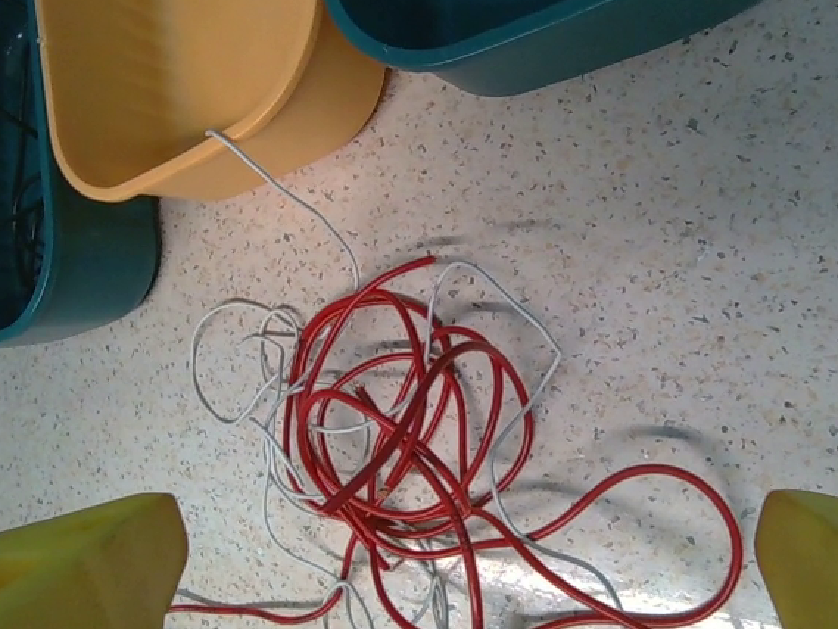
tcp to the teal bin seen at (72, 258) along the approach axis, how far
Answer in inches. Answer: 7.3 inches
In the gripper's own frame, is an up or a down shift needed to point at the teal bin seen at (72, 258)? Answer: down
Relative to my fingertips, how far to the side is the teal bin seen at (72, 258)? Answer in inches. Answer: left by 7.4 inches
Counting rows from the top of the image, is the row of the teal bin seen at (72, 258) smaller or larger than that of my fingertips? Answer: smaller
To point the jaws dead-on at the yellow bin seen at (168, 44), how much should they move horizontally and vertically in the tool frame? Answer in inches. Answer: left by 6.5 inches, then up by 2.5 inches
